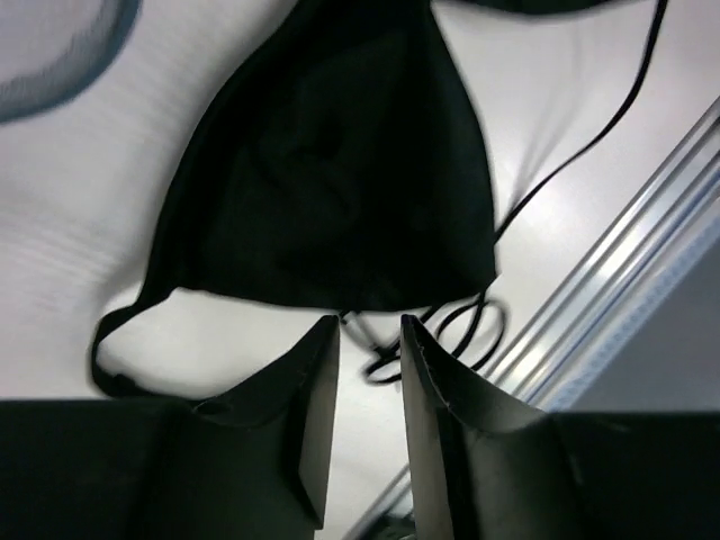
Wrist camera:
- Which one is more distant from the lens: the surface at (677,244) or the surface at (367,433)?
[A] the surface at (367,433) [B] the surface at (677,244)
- [B] the surface at (677,244)
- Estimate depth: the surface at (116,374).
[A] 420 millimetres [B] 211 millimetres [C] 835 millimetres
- [B] 211 millimetres
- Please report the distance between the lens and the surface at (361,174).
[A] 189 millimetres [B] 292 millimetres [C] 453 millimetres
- [A] 189 millimetres
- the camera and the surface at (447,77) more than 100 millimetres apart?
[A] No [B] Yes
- [B] Yes
